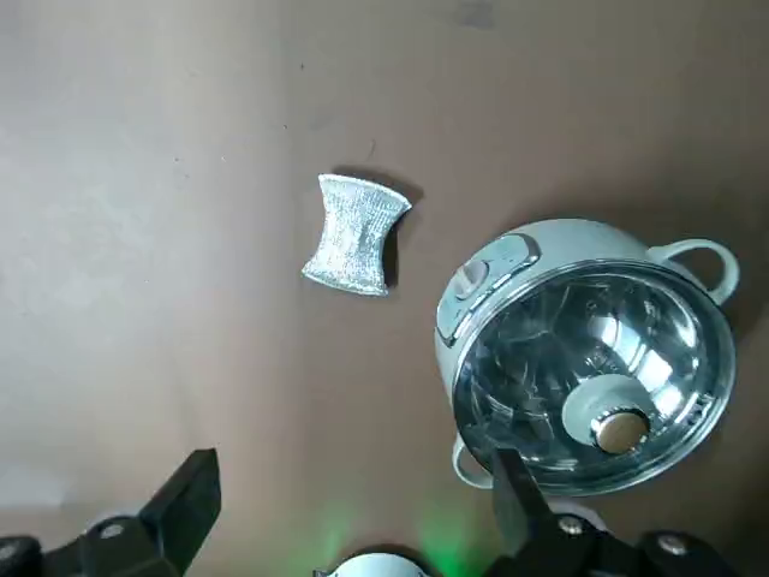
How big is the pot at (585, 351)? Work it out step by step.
Real span ≈ 24.9 cm
Edges: (437, 352), (734, 363)
Apparent span = √((734 − 437)² + (363 − 352)²) = 297 px
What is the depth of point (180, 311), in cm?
52.6
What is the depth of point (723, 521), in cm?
64.6
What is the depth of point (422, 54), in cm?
42.3
